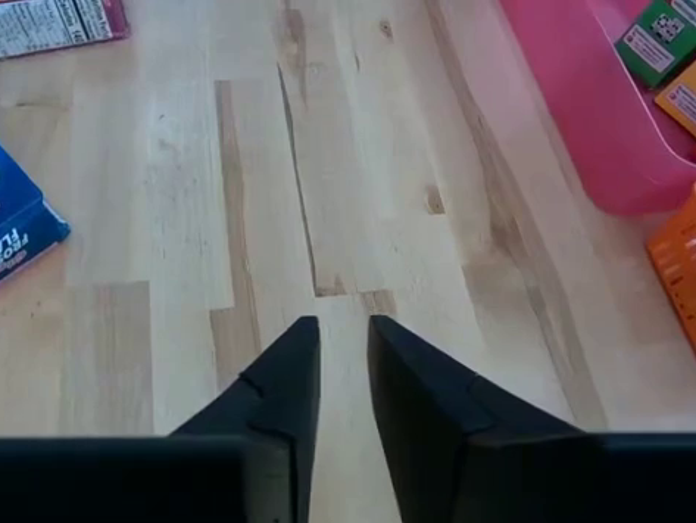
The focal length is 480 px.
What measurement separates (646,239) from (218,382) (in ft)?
0.89

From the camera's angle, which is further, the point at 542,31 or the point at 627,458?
the point at 542,31

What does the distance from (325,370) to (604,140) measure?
215 mm

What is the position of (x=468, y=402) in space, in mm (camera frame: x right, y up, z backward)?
(16, -20, -68)

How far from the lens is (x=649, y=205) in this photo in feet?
0.98

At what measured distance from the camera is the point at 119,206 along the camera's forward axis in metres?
0.26

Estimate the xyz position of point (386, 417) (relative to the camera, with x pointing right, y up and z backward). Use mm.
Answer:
(7, -29, -92)

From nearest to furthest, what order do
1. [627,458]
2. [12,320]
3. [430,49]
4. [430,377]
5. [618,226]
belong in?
[627,458], [430,377], [12,320], [618,226], [430,49]

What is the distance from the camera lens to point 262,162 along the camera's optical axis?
0.29 m

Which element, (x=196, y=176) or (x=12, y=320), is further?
(x=196, y=176)

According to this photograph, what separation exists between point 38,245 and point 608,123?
0.32 metres

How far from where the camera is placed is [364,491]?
228 mm

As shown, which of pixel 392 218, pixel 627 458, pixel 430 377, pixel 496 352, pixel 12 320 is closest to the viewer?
pixel 627 458

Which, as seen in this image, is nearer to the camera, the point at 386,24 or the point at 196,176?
the point at 196,176

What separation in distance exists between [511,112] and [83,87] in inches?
11.20

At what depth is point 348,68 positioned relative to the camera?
0.33m

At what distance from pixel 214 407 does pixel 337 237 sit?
217mm

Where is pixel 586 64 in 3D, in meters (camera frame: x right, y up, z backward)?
(0.145, 0.120, -0.303)

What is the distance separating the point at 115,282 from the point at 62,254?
33mm

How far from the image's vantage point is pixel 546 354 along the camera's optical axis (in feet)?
0.90

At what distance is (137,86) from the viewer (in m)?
0.29

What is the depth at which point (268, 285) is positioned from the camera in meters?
0.26

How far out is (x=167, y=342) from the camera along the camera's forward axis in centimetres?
23.7
